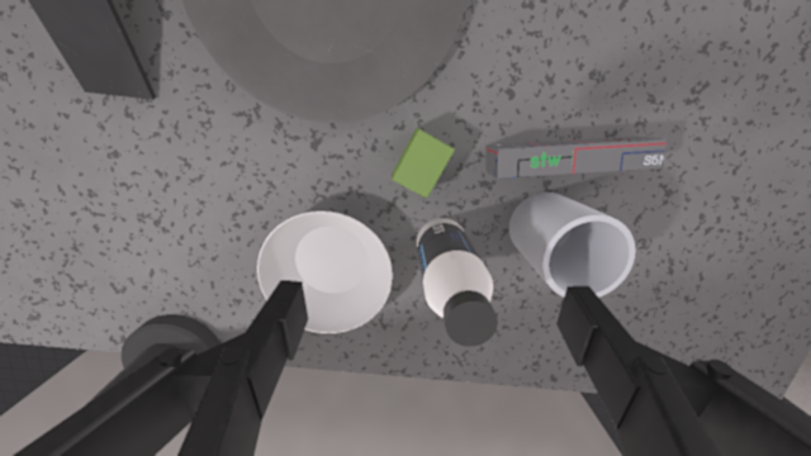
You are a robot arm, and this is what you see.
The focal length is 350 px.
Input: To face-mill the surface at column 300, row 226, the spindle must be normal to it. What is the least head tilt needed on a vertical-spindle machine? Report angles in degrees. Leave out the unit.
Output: 53
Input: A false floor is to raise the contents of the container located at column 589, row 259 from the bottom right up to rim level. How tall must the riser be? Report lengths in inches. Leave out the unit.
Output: 3.1
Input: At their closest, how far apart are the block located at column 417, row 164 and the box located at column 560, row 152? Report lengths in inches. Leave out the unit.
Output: 1.3
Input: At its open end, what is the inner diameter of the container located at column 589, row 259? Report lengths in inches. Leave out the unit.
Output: 2.3
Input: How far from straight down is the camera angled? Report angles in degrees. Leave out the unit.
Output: 18
